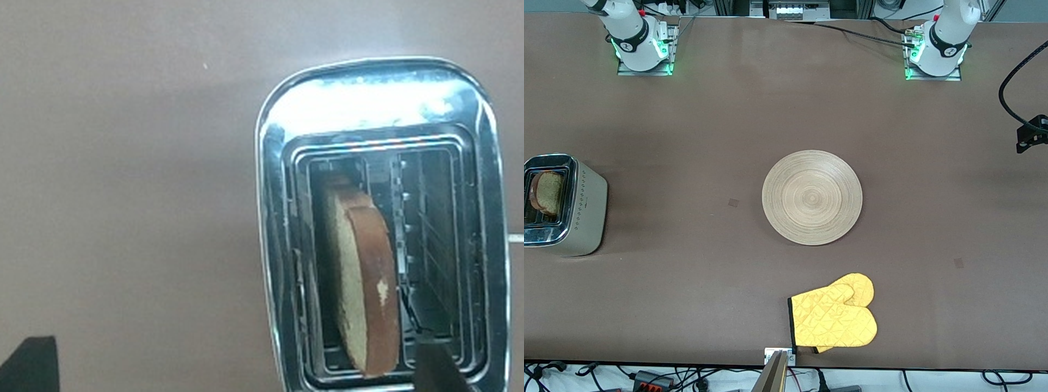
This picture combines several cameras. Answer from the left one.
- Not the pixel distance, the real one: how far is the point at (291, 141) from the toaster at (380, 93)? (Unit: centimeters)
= 6.2
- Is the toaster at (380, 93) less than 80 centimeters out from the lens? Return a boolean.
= true
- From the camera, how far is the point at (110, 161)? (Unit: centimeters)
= 57.2
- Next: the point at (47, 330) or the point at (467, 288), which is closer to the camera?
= point at (467, 288)
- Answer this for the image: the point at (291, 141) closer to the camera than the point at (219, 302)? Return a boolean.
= true
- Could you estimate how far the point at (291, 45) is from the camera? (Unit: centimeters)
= 53.9
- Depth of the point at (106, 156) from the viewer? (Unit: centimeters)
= 57.1
